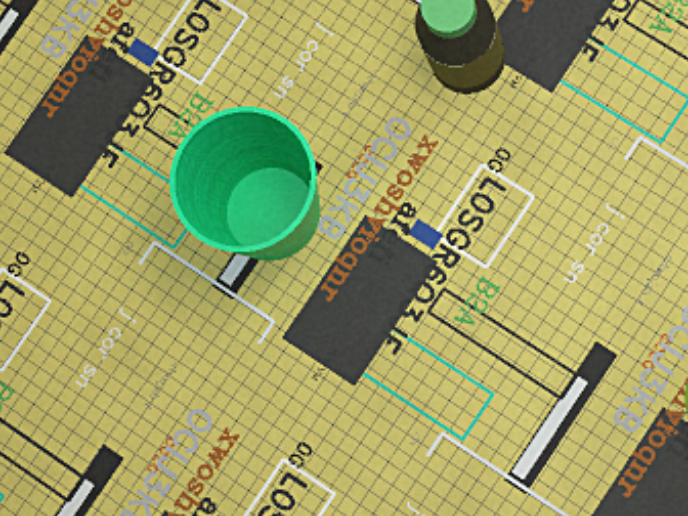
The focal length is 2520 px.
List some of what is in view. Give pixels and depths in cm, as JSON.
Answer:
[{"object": "bottle", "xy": [459, 37], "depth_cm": 141.1}, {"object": "cup", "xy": [246, 183], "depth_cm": 150.4}]

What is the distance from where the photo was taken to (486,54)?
4.721ft

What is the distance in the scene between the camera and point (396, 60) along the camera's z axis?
1.508 m

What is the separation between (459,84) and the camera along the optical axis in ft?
4.849

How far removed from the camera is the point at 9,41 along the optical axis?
154.9 centimetres
